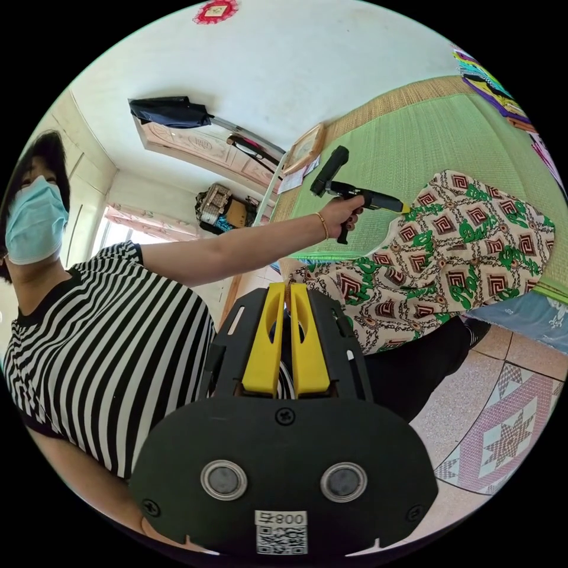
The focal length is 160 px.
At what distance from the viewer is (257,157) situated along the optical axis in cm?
113.2

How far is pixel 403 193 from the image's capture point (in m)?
0.322

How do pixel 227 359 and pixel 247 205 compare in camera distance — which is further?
pixel 247 205

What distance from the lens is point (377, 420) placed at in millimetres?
40

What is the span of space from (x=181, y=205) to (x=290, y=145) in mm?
2285

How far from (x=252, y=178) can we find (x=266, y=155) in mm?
796

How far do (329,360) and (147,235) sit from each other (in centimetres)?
329.2

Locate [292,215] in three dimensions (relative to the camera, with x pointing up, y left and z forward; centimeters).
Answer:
(37.6, -3.2, 80.4)

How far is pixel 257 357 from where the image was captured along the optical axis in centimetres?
6.9

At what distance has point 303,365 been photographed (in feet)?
0.219

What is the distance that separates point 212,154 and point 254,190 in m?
0.723

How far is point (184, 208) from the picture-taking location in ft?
7.752

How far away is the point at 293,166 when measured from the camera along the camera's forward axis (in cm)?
86.4

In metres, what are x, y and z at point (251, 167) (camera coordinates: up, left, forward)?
(1.325, 0.378, 1.503)

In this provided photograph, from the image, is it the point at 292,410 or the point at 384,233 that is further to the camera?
the point at 384,233

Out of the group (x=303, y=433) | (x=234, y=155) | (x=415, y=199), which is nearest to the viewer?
(x=303, y=433)

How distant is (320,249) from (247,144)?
4.047 feet

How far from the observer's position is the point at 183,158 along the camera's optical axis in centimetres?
139.7

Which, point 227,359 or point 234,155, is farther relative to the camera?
point 234,155

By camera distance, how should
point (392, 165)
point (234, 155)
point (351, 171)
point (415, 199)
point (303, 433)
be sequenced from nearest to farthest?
point (303, 433), point (415, 199), point (392, 165), point (351, 171), point (234, 155)

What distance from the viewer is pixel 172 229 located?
2.313m

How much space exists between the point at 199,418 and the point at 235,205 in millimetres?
2611

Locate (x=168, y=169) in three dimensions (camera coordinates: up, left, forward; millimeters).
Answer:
(1714, 1691, 1648)
